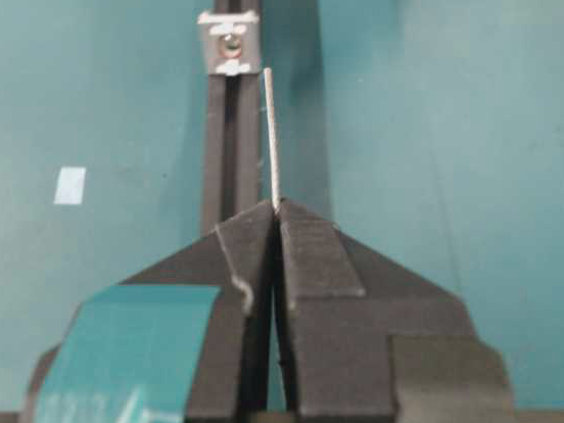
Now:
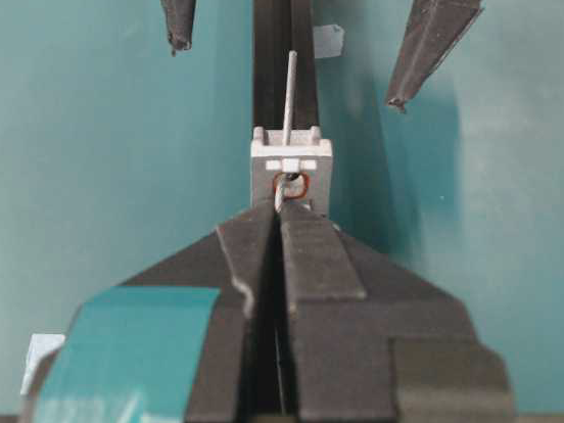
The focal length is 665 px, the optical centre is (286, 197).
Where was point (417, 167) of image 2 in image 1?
[343, 62]
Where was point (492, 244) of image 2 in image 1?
[395, 112]
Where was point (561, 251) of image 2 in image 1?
[445, 116]
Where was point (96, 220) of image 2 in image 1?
[108, 98]
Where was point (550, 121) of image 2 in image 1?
[446, 30]
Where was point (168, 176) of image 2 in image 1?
[159, 70]
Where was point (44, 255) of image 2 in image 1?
[72, 121]
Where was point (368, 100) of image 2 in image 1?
[309, 19]
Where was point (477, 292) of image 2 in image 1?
[380, 142]
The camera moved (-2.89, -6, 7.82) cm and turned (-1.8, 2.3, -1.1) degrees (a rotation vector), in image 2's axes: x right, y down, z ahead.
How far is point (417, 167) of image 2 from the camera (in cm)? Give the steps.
In image 1: (343, 62)
Lens distortion: small
Without the rotation = (343, 62) rotated by (1.8, -2.3, 1.1) degrees = (319, 41)
Shift in y = 41 - 167 = -126 px
Pixels from centre = 41 - 197 = -156 px
Depth = (focal length * move down - pixels from centre * move ahead) / shift = (665 * (-6) - (-156) * 7.82) / (-126) = (-3990 - (-1219.92)) / (-126) = -2770.08 / (-126) = 22.0 cm
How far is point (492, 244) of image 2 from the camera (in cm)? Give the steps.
In image 1: (395, 112)
Lens distortion: small
Without the rotation = (395, 112) rotated by (1.8, -2.3, 1.1) degrees = (370, 93)
Shift in y = 93 - 244 = -151 px
Pixels from centre = 93 - 197 = -104 px
Depth = (focal length * move down - pixels from centre * move ahead) / shift = (665 * (-6) - (-104) * 7.82) / (-151) = (-3990 - (-813.28)) / (-151) = -3176.72 / (-151) = 21.0 cm
